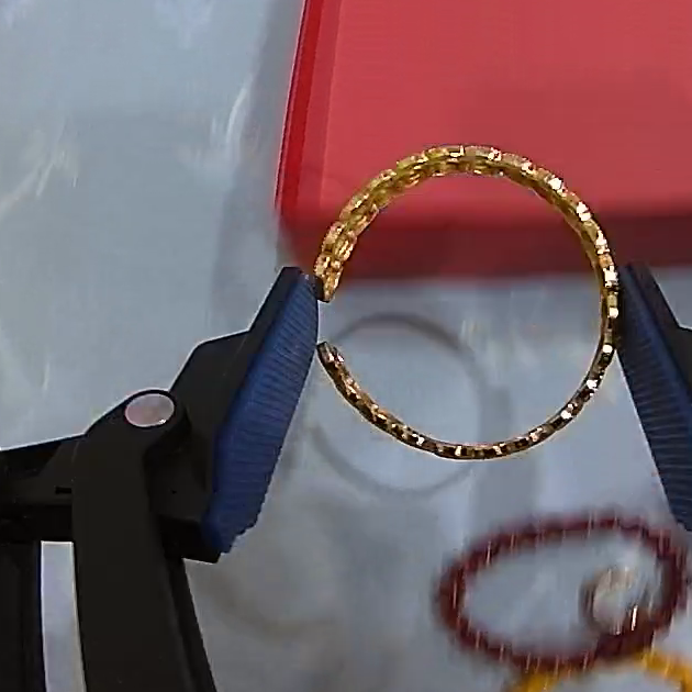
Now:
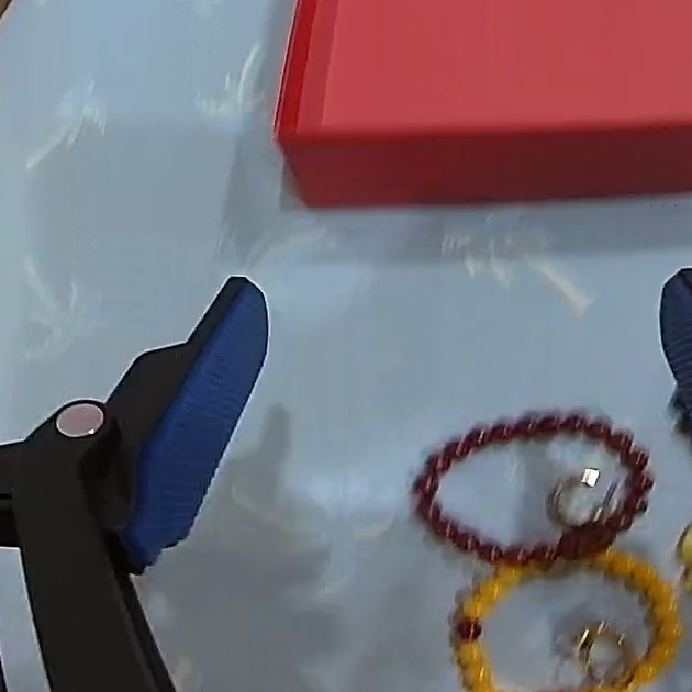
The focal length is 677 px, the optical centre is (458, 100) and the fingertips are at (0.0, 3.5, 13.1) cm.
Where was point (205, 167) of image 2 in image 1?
[190, 225]
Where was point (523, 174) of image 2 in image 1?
[544, 242]
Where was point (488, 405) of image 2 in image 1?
[515, 507]
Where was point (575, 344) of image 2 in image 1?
[606, 436]
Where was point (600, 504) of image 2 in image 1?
[636, 604]
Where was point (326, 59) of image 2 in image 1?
[326, 101]
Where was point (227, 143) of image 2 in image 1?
[215, 198]
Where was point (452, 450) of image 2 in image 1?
[478, 555]
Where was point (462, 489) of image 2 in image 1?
[492, 596]
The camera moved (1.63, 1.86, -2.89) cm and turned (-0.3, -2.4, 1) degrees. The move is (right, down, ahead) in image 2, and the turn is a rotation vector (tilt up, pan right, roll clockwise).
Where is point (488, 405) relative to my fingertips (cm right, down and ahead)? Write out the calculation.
Match in image 1: (515, 507)
Lens distortion: too large to triangulate
Estimated depth ≈ 19.8 cm
Right of the camera ≈ 0.9 cm
Down from the camera ≈ 9.6 cm
From the fingertips = (right, down, depth) − fingertips = (0.9, 9.6, 19.8) − (0.0, 3.5, 13.1) = (0.9, 6.1, 6.7) cm
Between the fingers? no
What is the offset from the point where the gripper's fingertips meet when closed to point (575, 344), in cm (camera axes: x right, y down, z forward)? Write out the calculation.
Match in image 1: (606, 436)
Lens distortion: too large to triangulate
Estimated depth ≈ 21.0 cm
Right of the camera ≈ 3.8 cm
Down from the camera ≈ 8.0 cm
From the fingertips = (right, down, depth) − fingertips = (3.8, 8.0, 21.0) − (0.0, 3.5, 13.1) = (3.8, 4.5, 7.9) cm
Between the fingers? no
